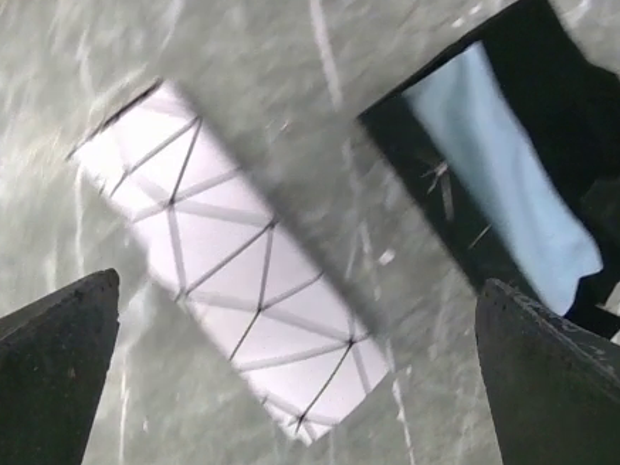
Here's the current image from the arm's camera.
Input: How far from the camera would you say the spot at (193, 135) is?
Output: 25.0 centimetres.
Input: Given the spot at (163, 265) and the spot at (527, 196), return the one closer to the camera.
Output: The spot at (163, 265).
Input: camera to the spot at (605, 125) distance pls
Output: 29.4 centimetres.
